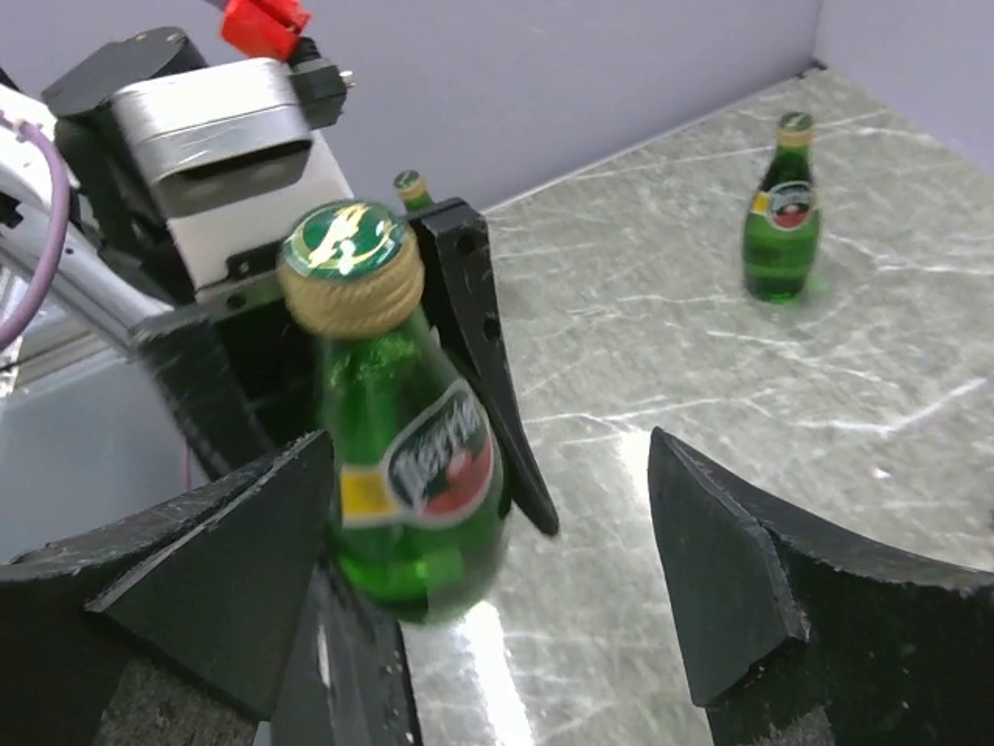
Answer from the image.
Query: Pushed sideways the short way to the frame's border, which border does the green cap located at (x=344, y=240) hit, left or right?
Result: left
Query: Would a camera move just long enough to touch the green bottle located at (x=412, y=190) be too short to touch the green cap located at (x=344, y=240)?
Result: no
